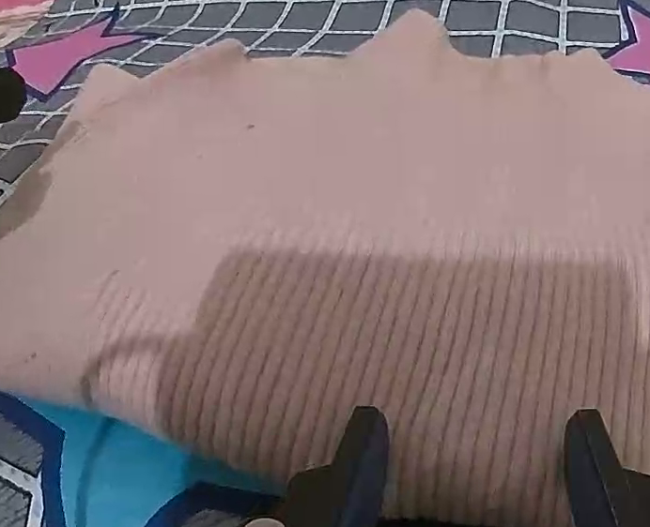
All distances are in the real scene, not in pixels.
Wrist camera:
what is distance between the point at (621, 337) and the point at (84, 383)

13.8 centimetres.

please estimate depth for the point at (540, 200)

16.9 centimetres.

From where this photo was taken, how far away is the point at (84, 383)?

14.3 centimetres.

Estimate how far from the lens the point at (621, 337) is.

12.6 centimetres.

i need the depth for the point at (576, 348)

12.6 centimetres.

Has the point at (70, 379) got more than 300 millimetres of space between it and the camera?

Nope.

